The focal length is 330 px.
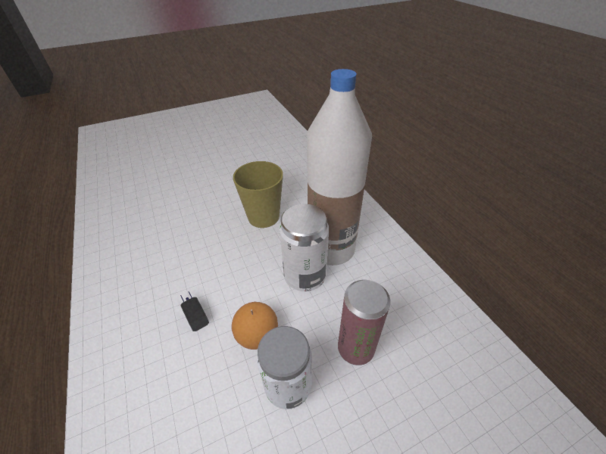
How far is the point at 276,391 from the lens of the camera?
1.208ft

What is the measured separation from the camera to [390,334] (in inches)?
19.09

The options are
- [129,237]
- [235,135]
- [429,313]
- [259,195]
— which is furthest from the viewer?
[235,135]

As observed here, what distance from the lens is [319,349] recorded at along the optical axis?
0.470 m

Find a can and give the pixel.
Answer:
(362, 321)

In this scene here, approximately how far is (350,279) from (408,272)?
10.3 centimetres

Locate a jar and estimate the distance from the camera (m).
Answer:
(304, 247), 0.456 m

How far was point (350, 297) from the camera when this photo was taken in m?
0.375

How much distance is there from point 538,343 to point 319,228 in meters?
1.134

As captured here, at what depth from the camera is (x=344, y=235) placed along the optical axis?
527 mm

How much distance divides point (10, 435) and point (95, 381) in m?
0.889

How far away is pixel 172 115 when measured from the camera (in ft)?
3.271

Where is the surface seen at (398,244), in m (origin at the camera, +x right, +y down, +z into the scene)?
(0.178, 0.032, 0.611)

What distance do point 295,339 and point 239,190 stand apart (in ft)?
0.995

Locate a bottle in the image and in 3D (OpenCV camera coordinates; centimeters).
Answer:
(339, 164), at (4.8, -8.2, 42.8)

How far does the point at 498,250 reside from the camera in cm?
144.6

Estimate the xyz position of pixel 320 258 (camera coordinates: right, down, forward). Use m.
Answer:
(0.027, 0.047, 0.488)

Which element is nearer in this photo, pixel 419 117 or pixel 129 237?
pixel 129 237

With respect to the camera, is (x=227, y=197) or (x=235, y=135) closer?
(x=227, y=197)

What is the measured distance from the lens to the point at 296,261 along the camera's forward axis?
481 millimetres
